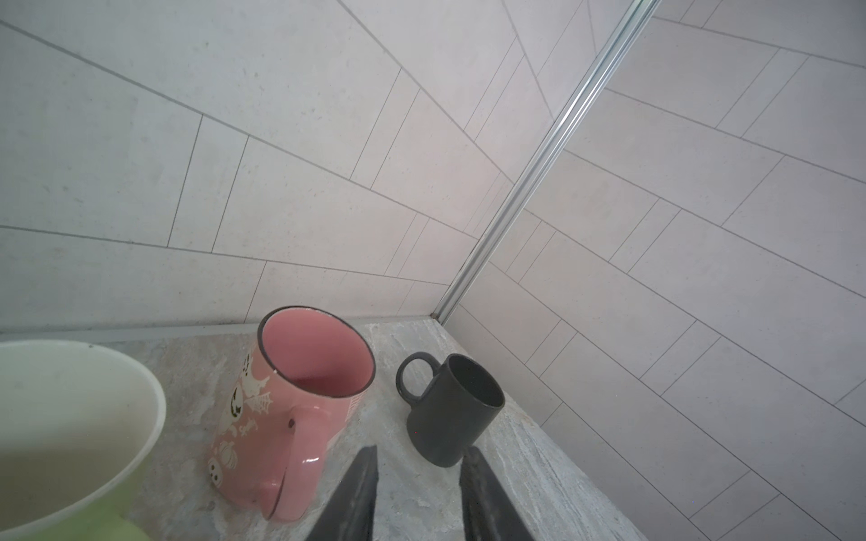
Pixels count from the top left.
**If a laser dot intended for the pink mug at pixel x=308, y=373 fell on the green mug at pixel x=82, y=399, would the dot be off to the left or right of where it should be?**
Left

**Which side of the black mug at pixel x=461, y=401, right or left from the camera's view, can a gripper come in from sideways with no risk of bumping the pink mug at pixel x=308, y=373?**
Right

**If my eyes are on the black mug at pixel x=461, y=401 and I'm where the camera is, should I glance left or right to spot the green mug at pixel x=82, y=399?**
Left

